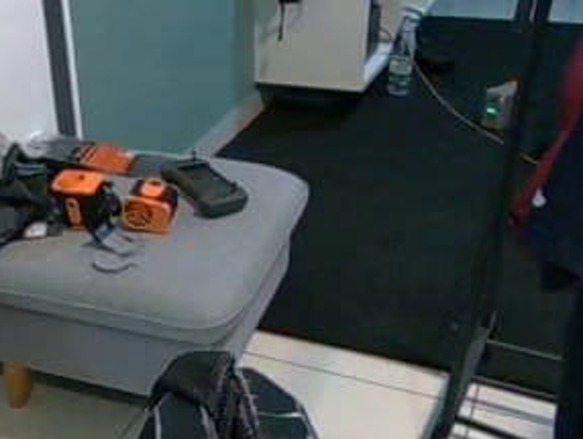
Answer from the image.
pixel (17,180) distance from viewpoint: 127 cm.
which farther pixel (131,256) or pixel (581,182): Pixel (131,256).
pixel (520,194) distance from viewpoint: 100 cm.
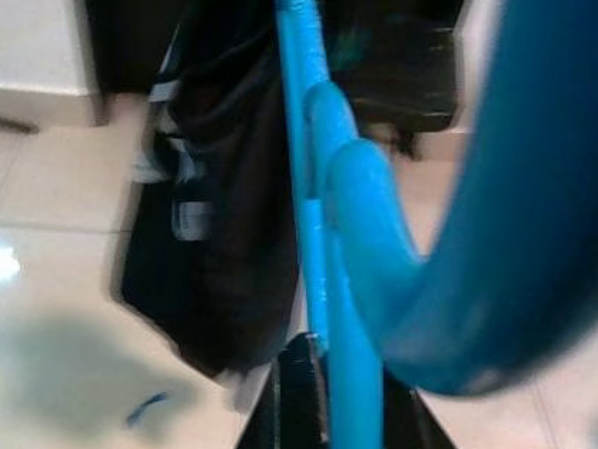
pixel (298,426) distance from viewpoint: 7 cm.
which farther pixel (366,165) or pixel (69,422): Pixel (69,422).
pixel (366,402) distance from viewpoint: 6 cm.
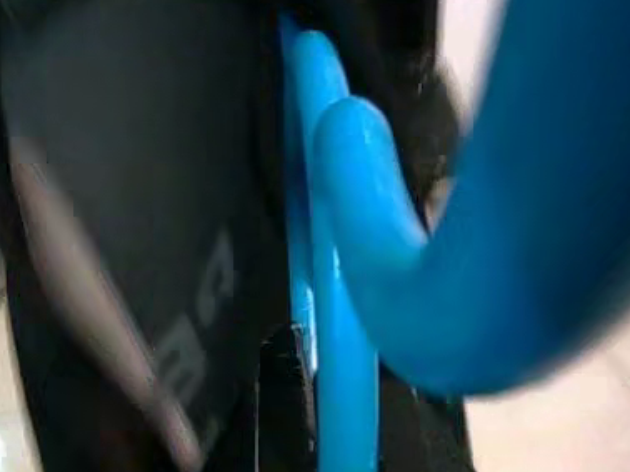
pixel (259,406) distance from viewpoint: 8 cm.
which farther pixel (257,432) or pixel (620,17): Pixel (257,432).
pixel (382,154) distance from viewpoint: 7 cm.
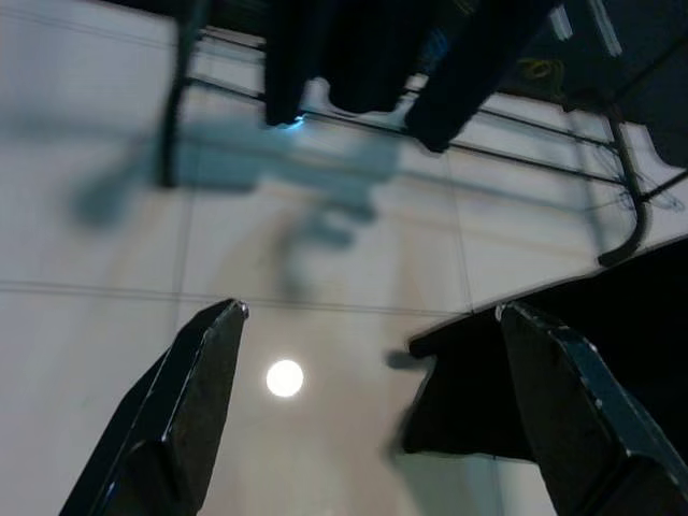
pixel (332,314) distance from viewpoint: 79 cm.
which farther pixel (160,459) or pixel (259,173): Pixel (259,173).
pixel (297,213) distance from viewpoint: 81 cm.
